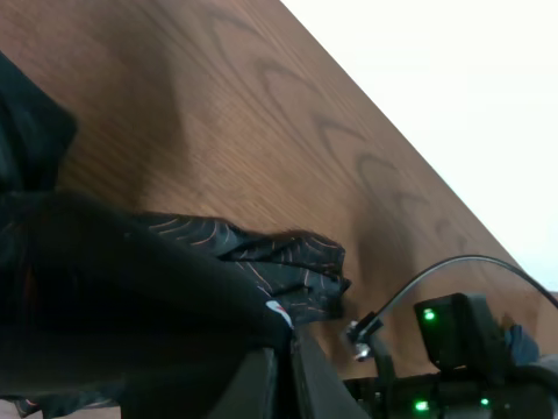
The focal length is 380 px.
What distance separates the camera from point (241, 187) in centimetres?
43.8

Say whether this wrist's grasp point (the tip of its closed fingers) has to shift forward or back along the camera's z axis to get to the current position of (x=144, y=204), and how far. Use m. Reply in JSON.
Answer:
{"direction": "forward", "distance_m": 0.274}

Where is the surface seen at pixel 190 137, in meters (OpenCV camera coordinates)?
(-0.094, -0.076, 0.401)

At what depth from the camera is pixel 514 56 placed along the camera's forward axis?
1.442 feet

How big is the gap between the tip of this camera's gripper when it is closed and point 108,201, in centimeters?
30.1

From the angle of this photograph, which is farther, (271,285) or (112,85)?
(271,285)

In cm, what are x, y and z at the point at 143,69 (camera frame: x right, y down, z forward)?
(-13.4, -13.9, 37.4)

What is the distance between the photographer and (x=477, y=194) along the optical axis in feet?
2.38

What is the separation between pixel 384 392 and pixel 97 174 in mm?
354

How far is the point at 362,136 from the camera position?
576 mm

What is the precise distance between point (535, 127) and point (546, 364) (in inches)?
13.79

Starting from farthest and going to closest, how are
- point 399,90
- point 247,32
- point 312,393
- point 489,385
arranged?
point 399,90 → point 247,32 → point 489,385 → point 312,393

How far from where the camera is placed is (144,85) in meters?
0.37

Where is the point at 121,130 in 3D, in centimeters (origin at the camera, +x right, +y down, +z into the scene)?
(-14.9, -7.4, 35.9)

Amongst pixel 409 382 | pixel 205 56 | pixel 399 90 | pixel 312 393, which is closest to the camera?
pixel 312 393

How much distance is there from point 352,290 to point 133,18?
43.1cm

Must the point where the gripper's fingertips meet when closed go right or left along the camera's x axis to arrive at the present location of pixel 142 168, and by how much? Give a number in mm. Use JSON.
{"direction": "left", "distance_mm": 133}

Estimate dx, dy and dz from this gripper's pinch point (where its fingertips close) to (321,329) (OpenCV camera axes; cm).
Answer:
(5.6, 12.6, 40.7)

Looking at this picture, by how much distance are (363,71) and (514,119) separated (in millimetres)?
223

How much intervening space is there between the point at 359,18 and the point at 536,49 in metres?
0.21

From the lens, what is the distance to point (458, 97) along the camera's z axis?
0.53m

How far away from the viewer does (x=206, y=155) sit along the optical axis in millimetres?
413

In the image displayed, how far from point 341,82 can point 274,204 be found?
22.3 centimetres

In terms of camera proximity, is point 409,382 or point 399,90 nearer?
point 409,382

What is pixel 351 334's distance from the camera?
16.90 inches

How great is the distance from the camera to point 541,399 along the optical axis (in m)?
0.29

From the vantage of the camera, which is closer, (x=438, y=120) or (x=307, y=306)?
(x=307, y=306)
